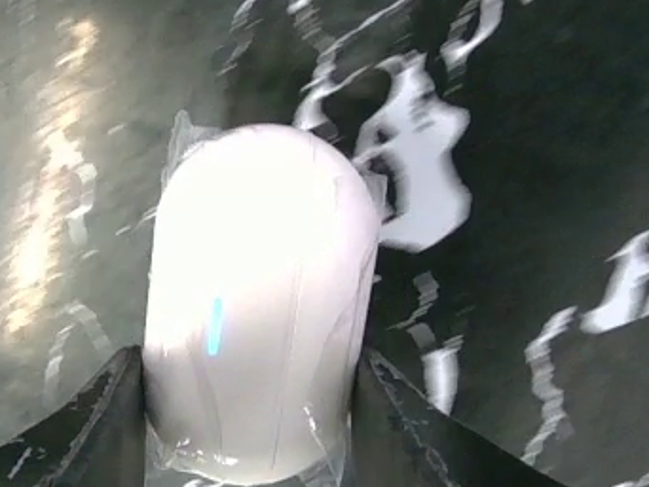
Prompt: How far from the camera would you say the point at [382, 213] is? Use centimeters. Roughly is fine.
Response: 16 centimeters.

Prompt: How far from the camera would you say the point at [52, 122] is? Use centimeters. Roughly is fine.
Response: 17 centimeters.

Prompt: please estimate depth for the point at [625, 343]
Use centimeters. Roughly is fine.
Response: 16 centimeters.

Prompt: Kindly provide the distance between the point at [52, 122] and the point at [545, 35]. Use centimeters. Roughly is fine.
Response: 11 centimeters.

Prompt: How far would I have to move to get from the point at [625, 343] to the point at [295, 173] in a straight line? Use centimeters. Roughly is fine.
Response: 9 centimeters.

